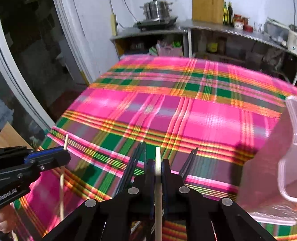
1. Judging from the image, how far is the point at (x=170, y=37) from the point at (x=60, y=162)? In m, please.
1.212 m.
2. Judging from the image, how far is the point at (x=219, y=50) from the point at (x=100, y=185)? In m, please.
1.470 m.
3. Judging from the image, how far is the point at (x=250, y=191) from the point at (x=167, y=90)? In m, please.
0.283 m.
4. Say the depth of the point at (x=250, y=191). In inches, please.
4.8 in.
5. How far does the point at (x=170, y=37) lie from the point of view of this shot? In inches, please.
40.4 in.
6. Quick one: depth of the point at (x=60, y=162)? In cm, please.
12.9 cm.
